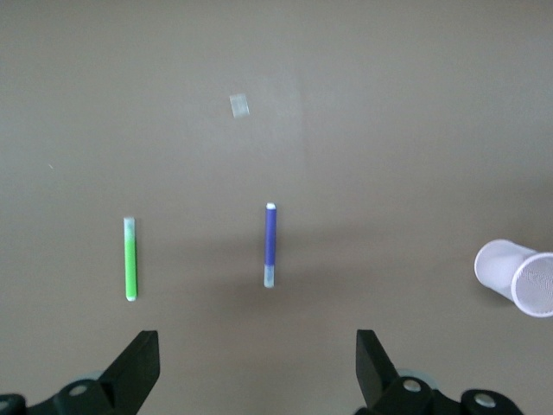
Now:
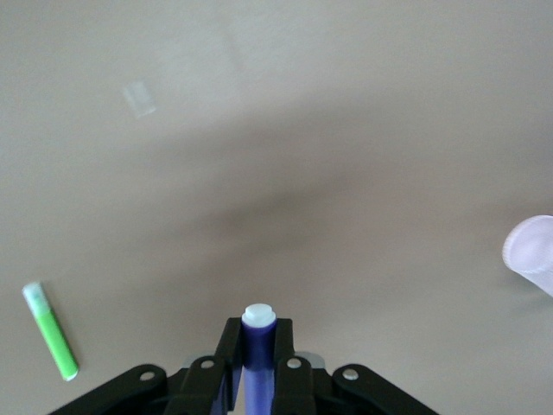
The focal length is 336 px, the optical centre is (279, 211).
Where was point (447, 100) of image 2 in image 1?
[436, 142]
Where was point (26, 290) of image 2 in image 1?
[125, 220]
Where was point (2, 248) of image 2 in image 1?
[120, 187]
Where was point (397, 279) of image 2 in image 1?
[391, 270]
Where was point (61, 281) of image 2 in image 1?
[150, 219]
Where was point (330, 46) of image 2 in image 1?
[363, 95]
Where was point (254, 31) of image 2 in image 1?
[318, 79]
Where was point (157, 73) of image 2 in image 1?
[254, 92]
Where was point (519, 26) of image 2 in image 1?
[485, 104]
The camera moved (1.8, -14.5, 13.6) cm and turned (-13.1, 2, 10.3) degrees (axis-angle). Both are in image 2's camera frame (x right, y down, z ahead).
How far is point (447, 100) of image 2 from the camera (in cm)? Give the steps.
Match in image 1: (436, 142)
Lens distortion: small
Corrected for the turn = (436, 142) rotated by (13.1, -2, -10.3) degrees = (412, 30)
Parallax in y = 30 − 100 = -70 px
Pixels from centre = 30 − 211 = -181 px
Depth = (focal length × move down − pixels from centre × move ahead) / parallax = (336 × (-14.5) − (-181) × 13.6) / (-70) = (-4872 − (-2461.6)) / (-70) = -2410.4 / (-70) = 34.4 cm
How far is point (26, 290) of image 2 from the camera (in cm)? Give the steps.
Match in image 1: (125, 220)
Lens distortion: small
Corrected for the turn = (125, 220) rotated by (13.1, -2, -10.3) degrees = (106, 172)
Parallax in y = 172 − 290 = -118 px
Pixels from centre = 172 − 211 = -39 px
Depth = (focal length × move down − pixels from centre × move ahead) / parallax = (336 × (-14.5) − (-39) × 13.6) / (-118) = (-4872 − (-530.4)) / (-118) = -4341.6 / (-118) = 36.8 cm
